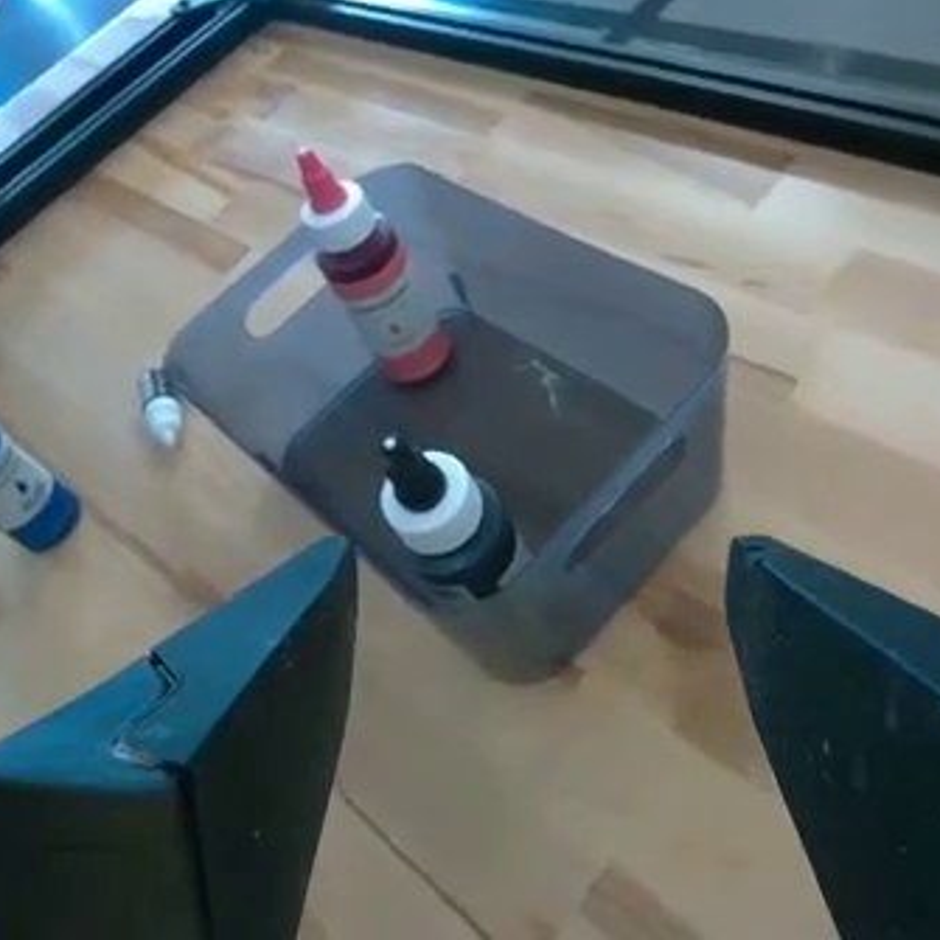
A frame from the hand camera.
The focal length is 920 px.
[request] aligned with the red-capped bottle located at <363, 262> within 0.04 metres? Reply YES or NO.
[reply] NO
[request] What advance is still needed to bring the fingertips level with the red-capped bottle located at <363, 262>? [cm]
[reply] 27.3
